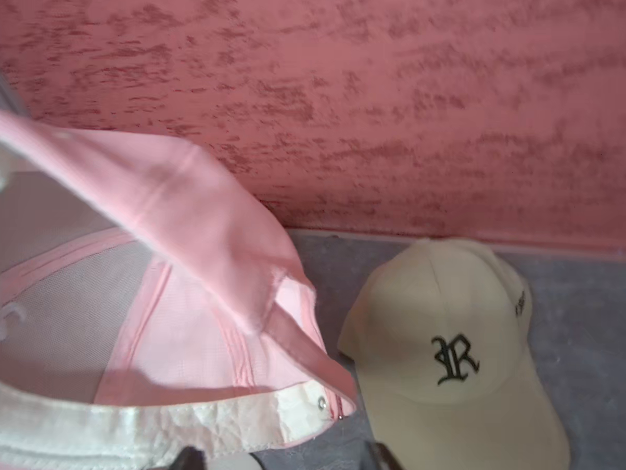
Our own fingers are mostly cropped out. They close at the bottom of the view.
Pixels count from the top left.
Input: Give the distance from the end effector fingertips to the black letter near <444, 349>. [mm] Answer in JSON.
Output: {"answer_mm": 278}
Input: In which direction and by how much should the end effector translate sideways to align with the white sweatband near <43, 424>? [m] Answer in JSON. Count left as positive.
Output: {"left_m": 0.112}
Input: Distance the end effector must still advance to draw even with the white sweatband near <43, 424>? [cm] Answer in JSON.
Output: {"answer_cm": 5.4}
